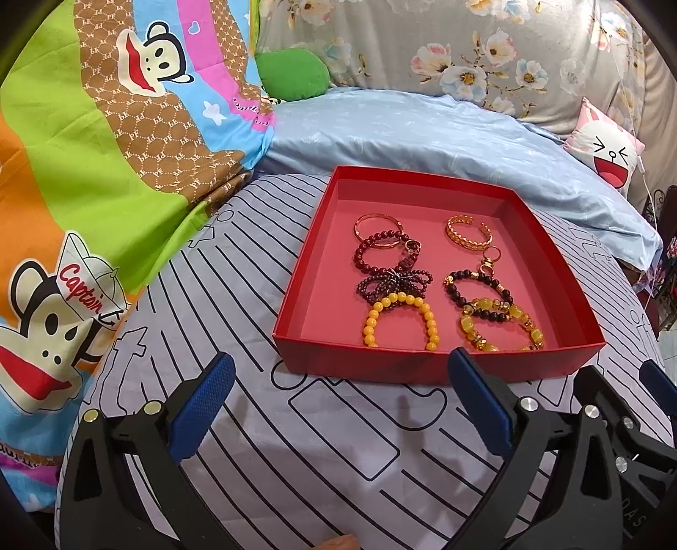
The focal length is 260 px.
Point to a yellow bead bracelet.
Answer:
[400,322]

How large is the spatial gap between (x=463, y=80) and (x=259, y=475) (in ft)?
4.398

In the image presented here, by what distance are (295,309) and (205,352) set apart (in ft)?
0.272

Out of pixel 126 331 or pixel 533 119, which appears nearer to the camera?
pixel 126 331

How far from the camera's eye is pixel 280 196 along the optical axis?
346 mm

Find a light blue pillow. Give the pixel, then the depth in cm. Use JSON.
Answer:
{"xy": [444, 140], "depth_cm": 46.3}

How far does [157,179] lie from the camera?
292 millimetres

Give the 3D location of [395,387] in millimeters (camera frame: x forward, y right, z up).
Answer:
(160, 38, -75)

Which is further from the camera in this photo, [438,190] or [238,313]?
[438,190]

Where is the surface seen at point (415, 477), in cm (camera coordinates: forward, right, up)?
(11.7, 4.6, -12.1)

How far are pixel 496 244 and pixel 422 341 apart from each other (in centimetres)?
17.4

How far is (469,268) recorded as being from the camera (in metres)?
0.239

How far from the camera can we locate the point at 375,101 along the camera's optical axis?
79.7cm

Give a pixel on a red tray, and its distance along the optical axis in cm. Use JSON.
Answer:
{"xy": [440, 367], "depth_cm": 13.6}

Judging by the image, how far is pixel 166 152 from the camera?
30.5 cm

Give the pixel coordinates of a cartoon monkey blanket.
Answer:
(106, 148)

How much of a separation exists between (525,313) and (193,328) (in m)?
0.286

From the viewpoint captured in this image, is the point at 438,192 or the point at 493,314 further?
the point at 438,192

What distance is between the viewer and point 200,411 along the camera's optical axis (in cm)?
7.0

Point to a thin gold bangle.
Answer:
(377, 222)

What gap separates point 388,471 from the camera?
121mm

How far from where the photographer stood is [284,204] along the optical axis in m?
0.329

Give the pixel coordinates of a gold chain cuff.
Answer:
(468,233)
